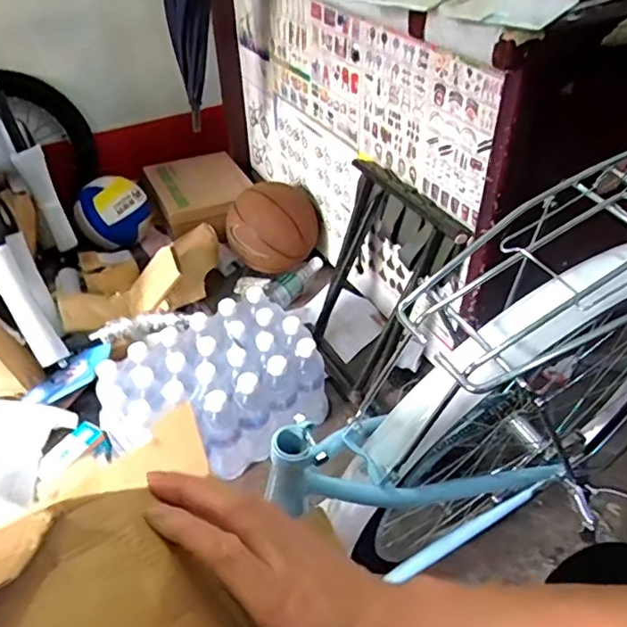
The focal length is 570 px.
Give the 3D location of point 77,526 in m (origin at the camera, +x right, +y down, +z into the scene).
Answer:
(-0.120, 0.108, 0.294)

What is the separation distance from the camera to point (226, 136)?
1.731 m

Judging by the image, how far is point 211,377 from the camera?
1010 millimetres

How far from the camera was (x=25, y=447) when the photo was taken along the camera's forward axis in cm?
107.7

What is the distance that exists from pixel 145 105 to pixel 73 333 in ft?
2.652

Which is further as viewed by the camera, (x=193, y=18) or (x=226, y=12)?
(x=226, y=12)

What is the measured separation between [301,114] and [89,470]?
1.084 m

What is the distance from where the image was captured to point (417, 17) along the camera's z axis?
2.319 ft

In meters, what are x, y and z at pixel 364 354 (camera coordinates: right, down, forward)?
(0.110, 0.088, 1.236)

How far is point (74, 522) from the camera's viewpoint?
0.295 metres

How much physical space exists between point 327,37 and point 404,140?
0.293 metres

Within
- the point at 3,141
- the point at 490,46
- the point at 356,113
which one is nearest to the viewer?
the point at 490,46

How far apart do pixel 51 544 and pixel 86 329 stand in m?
1.114

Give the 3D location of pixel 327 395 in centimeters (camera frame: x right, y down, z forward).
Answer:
(3.0, 17.3, 121.6)

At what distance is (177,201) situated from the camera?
1.559 metres

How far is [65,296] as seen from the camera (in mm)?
1322

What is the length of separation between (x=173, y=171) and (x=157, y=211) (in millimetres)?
131

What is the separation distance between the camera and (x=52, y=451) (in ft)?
3.555

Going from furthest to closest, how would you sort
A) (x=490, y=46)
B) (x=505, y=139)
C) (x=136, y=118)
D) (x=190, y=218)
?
(x=136, y=118)
(x=190, y=218)
(x=505, y=139)
(x=490, y=46)

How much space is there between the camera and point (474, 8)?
716mm

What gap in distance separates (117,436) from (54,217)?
2.341 feet

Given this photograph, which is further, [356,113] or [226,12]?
[226,12]

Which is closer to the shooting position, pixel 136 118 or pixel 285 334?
pixel 285 334
